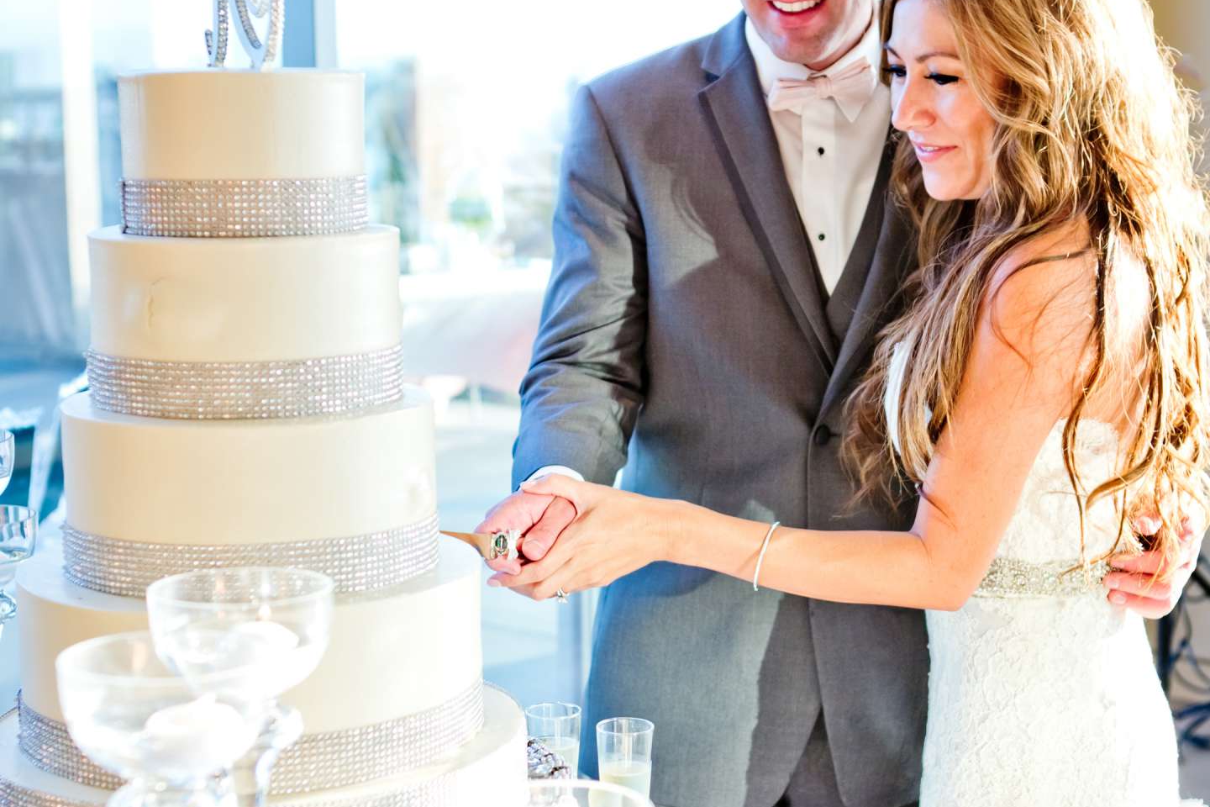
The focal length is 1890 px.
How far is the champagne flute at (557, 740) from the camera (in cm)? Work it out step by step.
Endpoints: (564, 702), (564, 775)
Physical size ≈ 6.4 cm
Size in pixels = 775 − 702 = 73 px
Depth = focal length × physical size ÷ size in pixels = 1890 × 6.4 ÷ 73 = 165.7 cm
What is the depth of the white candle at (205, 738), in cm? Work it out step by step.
Endpoints: (140, 736), (255, 735)
Physical size ≈ 5.9 cm
Size in pixels = √((255 − 140)² + (736 − 735)²) = 115 px
Depth = focal length × physical size ÷ size in pixels = 1890 × 5.9 ÷ 115 = 97.0 cm
